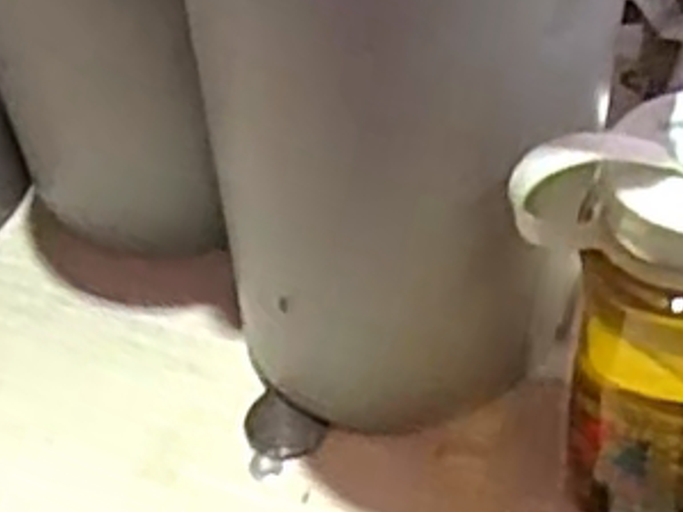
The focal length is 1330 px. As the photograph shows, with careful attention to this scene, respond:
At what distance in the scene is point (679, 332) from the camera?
0.45 meters

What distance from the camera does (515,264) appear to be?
535 mm

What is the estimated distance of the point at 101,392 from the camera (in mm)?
622

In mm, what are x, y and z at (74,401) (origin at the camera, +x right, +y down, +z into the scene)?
(-121, 66, 621)

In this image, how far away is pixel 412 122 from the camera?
47.2cm

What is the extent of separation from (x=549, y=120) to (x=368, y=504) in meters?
0.20

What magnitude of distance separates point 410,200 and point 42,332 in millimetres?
226

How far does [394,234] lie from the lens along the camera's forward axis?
0.52 metres

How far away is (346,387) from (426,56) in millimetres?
188

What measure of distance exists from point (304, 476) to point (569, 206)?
197mm

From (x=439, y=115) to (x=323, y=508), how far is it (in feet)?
0.64

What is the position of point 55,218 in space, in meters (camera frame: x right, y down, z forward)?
(-0.145, -0.019, 0.706)

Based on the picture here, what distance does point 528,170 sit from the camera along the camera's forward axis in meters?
0.42

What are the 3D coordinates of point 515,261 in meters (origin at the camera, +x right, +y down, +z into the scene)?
(0.070, 0.002, 0.534)

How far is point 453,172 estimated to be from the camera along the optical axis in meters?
0.49

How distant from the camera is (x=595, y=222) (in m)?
0.44

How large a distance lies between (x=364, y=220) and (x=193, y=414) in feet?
0.48

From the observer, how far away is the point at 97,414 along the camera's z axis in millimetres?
615
